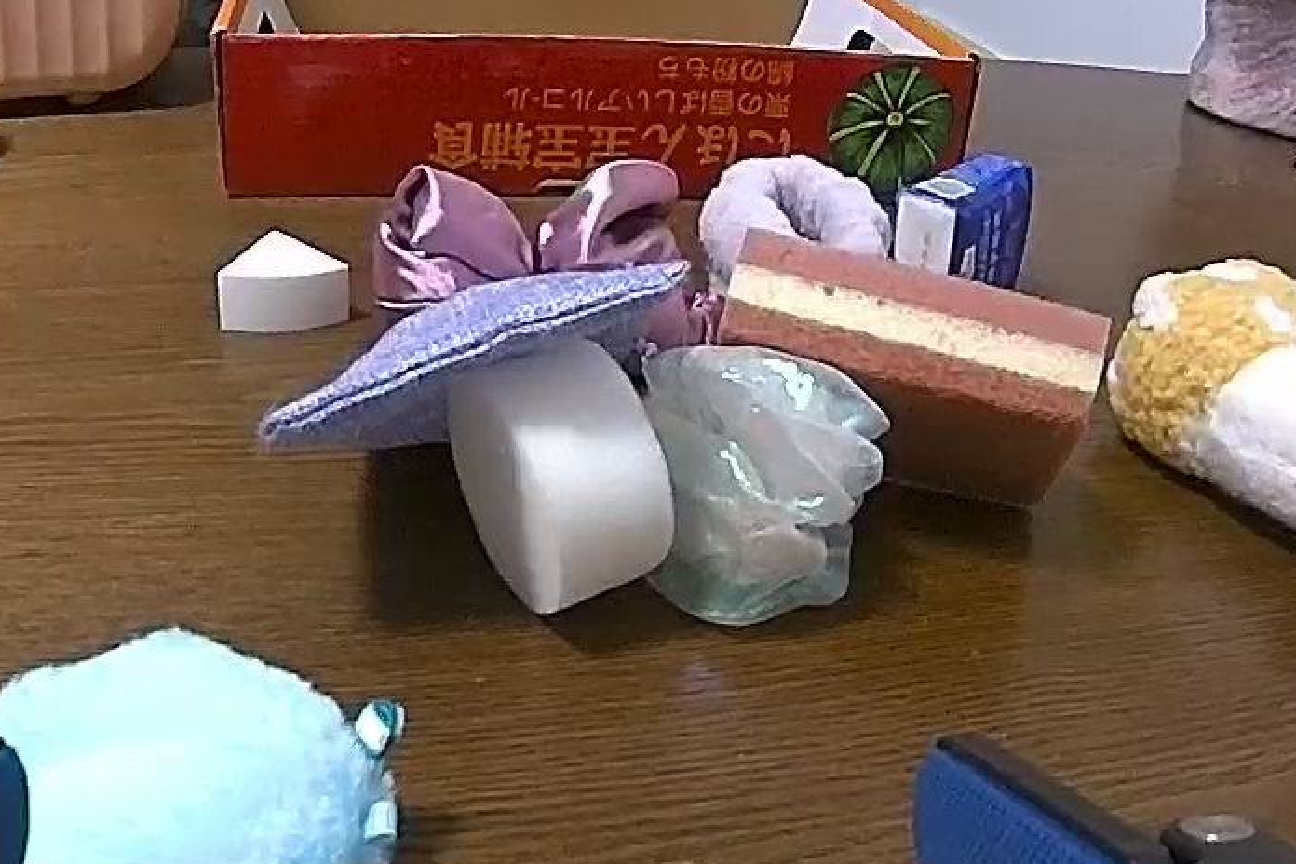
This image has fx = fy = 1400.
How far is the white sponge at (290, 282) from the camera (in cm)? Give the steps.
Physical size ≈ 4.4 cm
Endpoints: (218, 282), (349, 282)
Size in the image = 349 − 218 = 131 px
Distance from the camera = focal length × physical size / size in the image = 1400 × 4.4 / 131 = 47.0 cm
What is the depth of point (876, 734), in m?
0.30
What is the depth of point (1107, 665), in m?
0.32
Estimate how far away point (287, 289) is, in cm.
46.3
